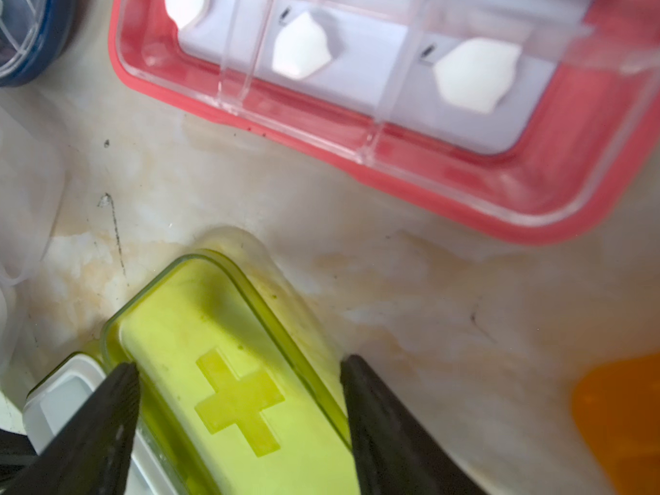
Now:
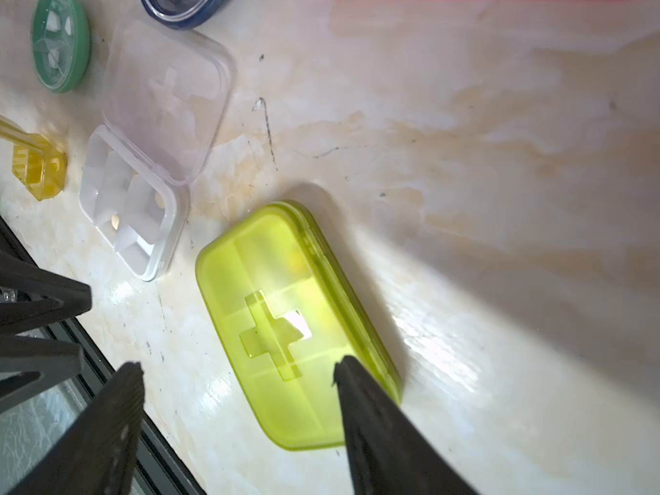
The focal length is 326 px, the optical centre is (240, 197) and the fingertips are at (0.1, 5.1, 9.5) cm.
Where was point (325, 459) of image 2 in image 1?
out of view
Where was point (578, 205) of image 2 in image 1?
[432, 413]
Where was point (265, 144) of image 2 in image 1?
[114, 251]
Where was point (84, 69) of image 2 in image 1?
out of view
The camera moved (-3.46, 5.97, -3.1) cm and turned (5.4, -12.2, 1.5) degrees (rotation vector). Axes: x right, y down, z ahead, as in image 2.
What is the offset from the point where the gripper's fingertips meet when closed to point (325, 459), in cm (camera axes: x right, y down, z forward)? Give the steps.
Same point in image 1: out of view, so can't triangulate
Estimated depth ~ 16.7 cm
Right of the camera ~ 4.4 cm
Down from the camera ~ 12.6 cm
Offset = (right, down, depth) - fingertips = (4.4, 12.6, 16.7) - (0.1, 5.1, 9.5) = (4.3, 7.5, 7.2) cm
Would the fingertips close on that exact spot? no
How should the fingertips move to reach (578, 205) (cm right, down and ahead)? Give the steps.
Same point in image 1: (432, 413)
Lens distortion: small
Without the rotation = (432, 413) rotated by (-5.4, 12.2, -1.5) degrees = (571, 499)
Parallax in y = 499 - 205 = 294 px
Pixels from centre = 499 - 197 = 302 px
Depth = (focal length * move down - pixels from centre * move ahead) / parallax = (326 * 5.97 - 302 * (-3.1)) / 294 = (1946.22 - (-936.2)) / 294 = 2882.42 / 294 = 9.8 cm
Right of the camera = (x - centre x) * depth / focal length = (578 - 240) * 9.8 / 326 = 10.2 cm
Down from the camera = (y - centre y) * depth / focal length = (205 - 197) * 9.8 / 326 = 0.2 cm
Offset = (right, down, depth) - fingertips = (10.2, 0.2, 9.8) - (0.1, 5.1, 9.5) = (10.1, -4.9, 0.3) cm
Would the fingertips close on that exact spot? no
